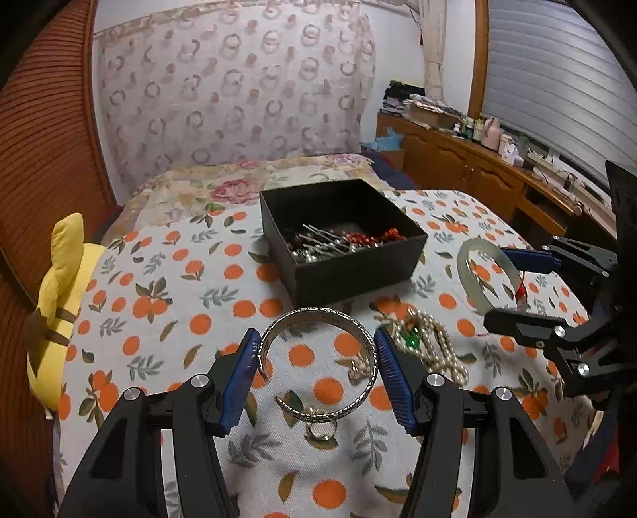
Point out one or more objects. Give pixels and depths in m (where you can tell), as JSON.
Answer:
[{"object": "silver cuff bracelet", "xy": [287, 323]}, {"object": "wooden cabinet", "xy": [470, 167], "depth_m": 1.236}, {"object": "floral bedspread", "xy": [239, 183], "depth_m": 1.080}, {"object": "green stone", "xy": [412, 340], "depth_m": 0.189}, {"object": "black box", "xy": [358, 271], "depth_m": 0.202}, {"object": "orange-print cloth", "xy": [191, 279], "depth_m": 0.232}]

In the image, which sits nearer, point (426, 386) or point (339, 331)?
point (426, 386)

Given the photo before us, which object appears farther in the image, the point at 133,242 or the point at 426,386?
the point at 133,242

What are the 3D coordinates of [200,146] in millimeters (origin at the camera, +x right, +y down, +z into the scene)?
(-962, -1019, 1656)

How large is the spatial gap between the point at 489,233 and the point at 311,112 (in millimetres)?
1960

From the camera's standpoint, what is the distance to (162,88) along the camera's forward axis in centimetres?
119.0

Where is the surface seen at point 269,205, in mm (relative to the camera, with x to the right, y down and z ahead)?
(-54, -73, 261)

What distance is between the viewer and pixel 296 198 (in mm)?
270

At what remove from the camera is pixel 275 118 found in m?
1.72

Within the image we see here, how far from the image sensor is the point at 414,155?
168.4cm

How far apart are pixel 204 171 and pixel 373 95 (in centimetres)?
169.7

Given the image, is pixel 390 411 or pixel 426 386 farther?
pixel 390 411

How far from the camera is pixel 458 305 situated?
0.22 meters

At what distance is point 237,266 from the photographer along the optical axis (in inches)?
9.79

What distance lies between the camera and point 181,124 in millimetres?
1463

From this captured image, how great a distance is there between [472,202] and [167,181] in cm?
128.4

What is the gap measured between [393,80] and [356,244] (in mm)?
2360

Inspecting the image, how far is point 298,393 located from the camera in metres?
0.16
